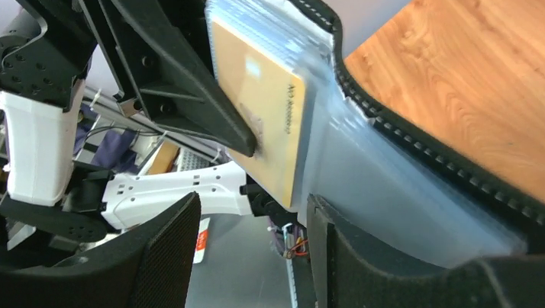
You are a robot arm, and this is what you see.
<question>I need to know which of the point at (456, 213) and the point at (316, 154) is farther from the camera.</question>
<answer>point at (316, 154)</answer>
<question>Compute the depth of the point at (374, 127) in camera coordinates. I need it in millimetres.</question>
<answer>101</answer>
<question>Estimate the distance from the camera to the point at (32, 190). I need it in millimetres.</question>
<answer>366</answer>
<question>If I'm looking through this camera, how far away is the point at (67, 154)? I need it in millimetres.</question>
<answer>351</answer>
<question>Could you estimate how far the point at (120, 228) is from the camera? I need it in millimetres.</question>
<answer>440</answer>
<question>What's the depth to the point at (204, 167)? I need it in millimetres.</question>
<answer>849</answer>
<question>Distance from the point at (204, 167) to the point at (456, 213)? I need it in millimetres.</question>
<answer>792</answer>
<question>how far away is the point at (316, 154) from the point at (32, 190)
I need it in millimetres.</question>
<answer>378</answer>
